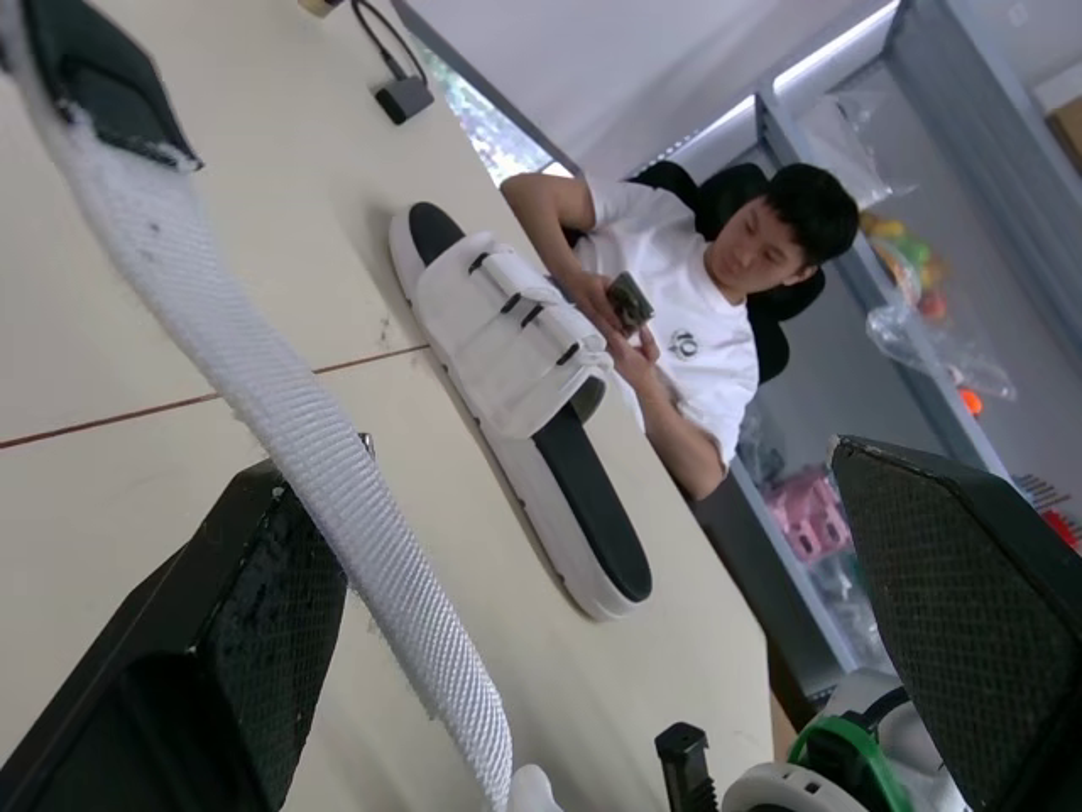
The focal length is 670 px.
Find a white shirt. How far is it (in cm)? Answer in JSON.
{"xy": [644, 235], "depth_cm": 115.8}
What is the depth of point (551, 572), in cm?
34.5
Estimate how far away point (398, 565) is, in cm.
7.3
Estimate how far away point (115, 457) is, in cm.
17.2
